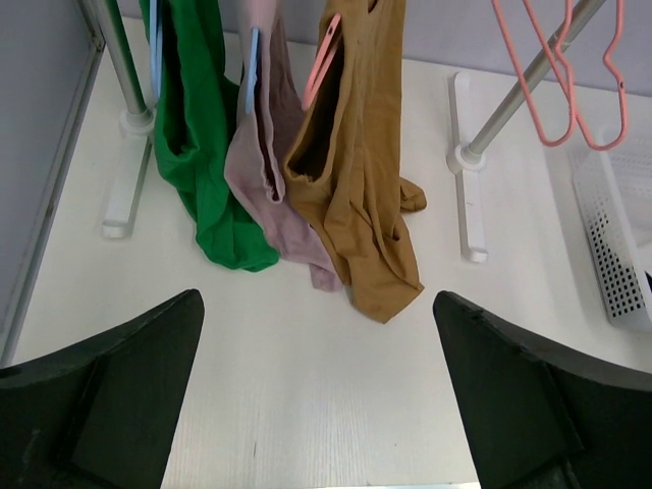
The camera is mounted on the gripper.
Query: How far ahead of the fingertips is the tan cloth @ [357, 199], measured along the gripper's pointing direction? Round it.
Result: I'd say 33 centimetres.
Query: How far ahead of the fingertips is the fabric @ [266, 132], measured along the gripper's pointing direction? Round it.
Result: I'd say 23 centimetres.
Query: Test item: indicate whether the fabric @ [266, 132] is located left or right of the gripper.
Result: Left.
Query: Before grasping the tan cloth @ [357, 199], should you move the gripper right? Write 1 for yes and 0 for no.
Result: 1
